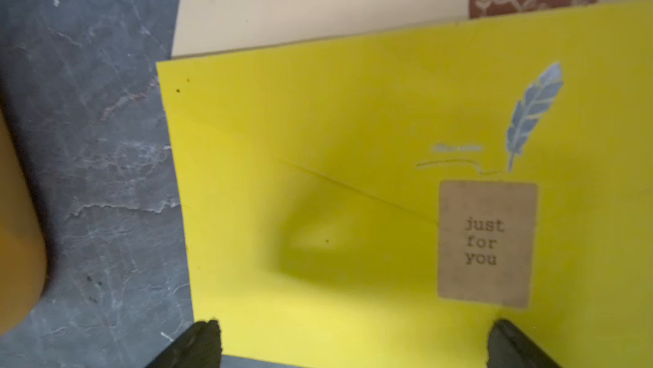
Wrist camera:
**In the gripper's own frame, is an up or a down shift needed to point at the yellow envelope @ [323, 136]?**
Move up.

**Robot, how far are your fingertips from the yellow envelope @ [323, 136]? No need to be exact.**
Looks like 59 mm.

